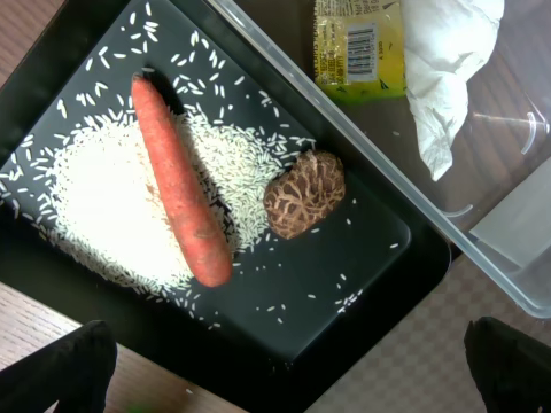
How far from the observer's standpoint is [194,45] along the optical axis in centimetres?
22.0

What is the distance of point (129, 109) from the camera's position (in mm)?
227

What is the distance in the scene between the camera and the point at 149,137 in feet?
0.704

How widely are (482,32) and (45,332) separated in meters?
0.353

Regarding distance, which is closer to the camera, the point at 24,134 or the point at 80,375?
the point at 80,375

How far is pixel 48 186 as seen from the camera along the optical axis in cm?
23.6

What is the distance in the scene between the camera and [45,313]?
27.0cm

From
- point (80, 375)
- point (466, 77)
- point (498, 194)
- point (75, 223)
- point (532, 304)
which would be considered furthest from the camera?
point (498, 194)

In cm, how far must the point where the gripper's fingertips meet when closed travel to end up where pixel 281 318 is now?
20.8

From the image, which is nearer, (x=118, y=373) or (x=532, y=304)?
(x=532, y=304)

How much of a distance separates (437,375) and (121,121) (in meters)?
0.345

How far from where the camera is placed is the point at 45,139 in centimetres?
22.6

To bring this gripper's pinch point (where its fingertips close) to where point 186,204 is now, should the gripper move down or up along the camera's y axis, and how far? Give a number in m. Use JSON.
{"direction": "up", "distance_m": 0.035}

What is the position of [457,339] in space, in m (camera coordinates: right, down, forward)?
(0.167, 0.122, 0.333)

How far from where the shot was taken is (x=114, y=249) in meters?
0.256

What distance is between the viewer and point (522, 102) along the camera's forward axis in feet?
0.860

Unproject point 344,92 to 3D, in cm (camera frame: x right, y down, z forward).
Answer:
(4.2, -7.0, 22.6)

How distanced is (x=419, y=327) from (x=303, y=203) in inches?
6.88

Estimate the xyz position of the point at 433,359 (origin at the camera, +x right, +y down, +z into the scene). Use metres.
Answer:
(0.146, 0.142, 0.337)

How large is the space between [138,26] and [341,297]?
0.769ft

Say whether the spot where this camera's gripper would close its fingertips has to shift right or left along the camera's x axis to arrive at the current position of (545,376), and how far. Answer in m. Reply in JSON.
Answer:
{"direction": "right", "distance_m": 0.046}

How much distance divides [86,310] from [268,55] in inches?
7.45

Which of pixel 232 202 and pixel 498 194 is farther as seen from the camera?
pixel 498 194

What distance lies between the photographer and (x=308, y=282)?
0.288 m

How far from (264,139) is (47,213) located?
0.146 m

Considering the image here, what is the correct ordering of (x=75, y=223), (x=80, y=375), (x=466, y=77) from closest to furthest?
(x=80, y=375) < (x=466, y=77) < (x=75, y=223)

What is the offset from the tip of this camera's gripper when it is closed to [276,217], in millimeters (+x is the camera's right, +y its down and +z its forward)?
(-3, -27, 149)
